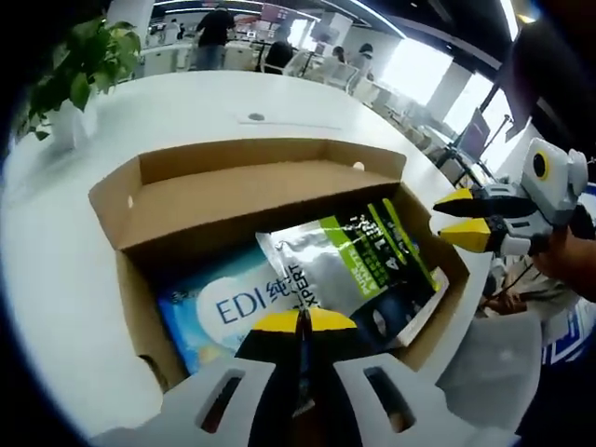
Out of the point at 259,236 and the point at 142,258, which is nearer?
the point at 142,258

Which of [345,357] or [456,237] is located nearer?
[345,357]

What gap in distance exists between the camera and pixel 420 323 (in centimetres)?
13.9

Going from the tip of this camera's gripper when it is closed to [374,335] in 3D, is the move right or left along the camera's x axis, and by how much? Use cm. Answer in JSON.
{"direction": "right", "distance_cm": 5.4}

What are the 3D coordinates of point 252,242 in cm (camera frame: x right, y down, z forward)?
(-4.2, 1.7, 15.4)

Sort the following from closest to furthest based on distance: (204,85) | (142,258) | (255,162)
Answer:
1. (142,258)
2. (255,162)
3. (204,85)

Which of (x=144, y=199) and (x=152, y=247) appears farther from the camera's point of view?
(x=144, y=199)

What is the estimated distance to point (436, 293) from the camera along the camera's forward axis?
165mm

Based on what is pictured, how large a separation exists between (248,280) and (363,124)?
0.679 meters

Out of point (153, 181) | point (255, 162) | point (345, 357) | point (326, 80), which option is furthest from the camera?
point (326, 80)

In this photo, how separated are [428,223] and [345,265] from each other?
14.2 cm

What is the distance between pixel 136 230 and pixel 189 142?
0.832 feet

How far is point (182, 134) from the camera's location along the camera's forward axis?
29.0 cm

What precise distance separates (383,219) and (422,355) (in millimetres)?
134

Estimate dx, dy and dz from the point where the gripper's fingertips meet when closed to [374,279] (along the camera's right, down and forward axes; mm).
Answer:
(58, -4, 21)

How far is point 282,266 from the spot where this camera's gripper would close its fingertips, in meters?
0.024

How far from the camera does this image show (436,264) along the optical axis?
0.202 meters

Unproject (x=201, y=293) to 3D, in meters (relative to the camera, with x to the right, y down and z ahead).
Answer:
(-0.079, 0.055, 0.129)

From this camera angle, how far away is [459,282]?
175mm

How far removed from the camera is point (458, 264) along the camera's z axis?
0.180 metres

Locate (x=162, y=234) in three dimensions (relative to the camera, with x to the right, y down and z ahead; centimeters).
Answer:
(-8.4, 0.7, 9.4)

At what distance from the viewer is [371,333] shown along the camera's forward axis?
12.1 cm

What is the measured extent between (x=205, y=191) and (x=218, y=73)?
2.660 ft

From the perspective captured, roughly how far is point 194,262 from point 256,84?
2.370ft

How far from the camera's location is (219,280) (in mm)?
136

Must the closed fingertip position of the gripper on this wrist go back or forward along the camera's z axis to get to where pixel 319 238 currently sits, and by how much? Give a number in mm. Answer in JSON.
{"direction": "forward", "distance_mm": 27}

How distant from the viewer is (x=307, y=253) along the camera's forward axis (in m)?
0.141
